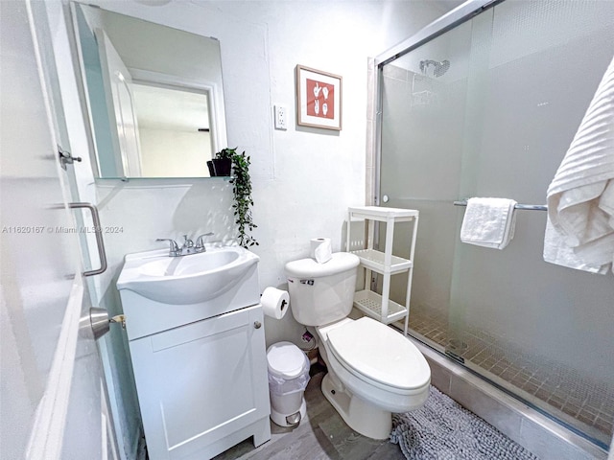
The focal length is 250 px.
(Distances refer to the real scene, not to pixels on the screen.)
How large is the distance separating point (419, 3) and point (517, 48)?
883mm

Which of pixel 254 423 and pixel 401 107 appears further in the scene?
pixel 401 107

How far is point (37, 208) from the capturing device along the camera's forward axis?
0.93 feet

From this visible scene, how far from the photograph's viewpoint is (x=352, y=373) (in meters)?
0.99

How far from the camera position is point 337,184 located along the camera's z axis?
1512 millimetres

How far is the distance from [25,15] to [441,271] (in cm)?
172

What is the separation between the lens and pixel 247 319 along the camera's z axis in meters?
0.99

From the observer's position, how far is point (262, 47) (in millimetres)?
1193

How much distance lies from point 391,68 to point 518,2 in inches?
23.4

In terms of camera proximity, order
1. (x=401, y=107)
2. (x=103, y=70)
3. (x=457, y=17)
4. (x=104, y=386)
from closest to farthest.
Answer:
(x=104, y=386) → (x=103, y=70) → (x=457, y=17) → (x=401, y=107)

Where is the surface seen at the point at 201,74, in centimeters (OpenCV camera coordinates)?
(-45, -68, 109)

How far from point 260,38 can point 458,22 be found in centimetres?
96

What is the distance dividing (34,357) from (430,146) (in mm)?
1653

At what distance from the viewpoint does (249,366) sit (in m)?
1.02

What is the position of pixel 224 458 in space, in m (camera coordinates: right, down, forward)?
(-0.34, 0.95, 1.04)

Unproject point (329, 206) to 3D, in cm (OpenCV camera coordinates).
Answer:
(13, -14, 150)

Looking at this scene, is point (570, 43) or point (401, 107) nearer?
point (570, 43)

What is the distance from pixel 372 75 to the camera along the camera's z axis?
5.01 feet

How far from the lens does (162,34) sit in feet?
3.29

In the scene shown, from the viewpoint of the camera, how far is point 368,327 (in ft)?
3.99

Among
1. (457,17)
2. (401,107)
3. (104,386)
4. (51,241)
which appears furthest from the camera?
(401,107)

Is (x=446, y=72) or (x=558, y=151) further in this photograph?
(x=446, y=72)

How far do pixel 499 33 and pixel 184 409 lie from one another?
2032mm
